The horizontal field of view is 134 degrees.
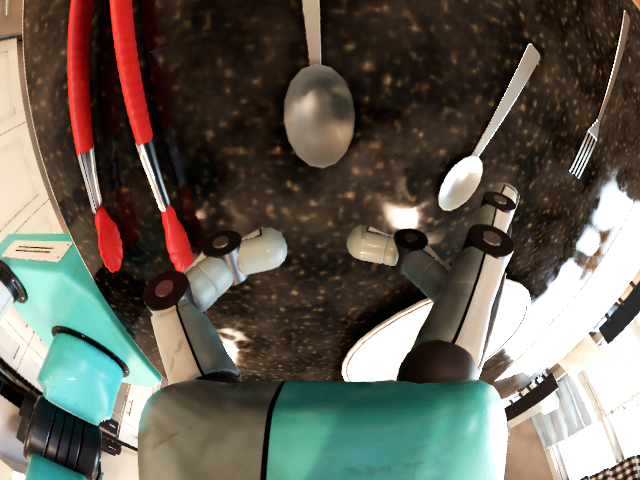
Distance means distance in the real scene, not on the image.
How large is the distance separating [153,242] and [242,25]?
16.4 centimetres

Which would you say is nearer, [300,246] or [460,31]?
[460,31]

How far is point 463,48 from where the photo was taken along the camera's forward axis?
11.8 centimetres

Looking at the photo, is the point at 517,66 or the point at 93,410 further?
the point at 93,410

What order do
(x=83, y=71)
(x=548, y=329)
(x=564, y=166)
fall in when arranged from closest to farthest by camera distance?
(x=83, y=71), (x=564, y=166), (x=548, y=329)

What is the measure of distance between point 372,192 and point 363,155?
2.7 centimetres

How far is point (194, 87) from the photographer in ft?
0.408

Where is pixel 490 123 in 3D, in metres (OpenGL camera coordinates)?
(0.113, 0.077, -0.145)

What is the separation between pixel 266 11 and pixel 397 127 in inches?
3.95

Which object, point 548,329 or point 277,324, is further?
point 548,329

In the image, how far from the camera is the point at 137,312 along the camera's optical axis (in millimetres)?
236

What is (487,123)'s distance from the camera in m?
0.147

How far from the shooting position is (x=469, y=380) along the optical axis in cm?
3.6

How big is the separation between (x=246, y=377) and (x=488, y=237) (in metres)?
0.358

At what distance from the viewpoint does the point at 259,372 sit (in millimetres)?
323

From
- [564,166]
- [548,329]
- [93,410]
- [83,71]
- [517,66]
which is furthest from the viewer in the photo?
[548,329]

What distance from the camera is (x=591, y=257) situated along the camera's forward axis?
0.258 meters

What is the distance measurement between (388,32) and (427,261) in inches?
4.81

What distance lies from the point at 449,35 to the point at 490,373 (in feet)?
1.970

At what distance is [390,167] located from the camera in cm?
16.6

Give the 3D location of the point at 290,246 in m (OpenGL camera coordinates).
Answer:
(-0.022, -0.005, -0.199)

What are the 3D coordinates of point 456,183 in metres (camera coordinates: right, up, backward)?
(0.097, 0.040, -0.174)

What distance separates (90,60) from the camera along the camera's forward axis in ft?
0.322
